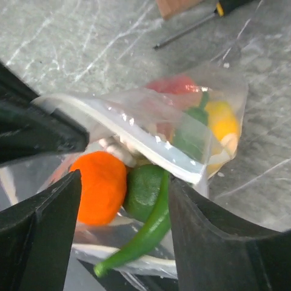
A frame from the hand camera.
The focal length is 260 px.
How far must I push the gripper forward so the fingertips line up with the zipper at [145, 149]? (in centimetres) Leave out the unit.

0.7

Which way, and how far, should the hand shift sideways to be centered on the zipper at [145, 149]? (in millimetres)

12 to the right

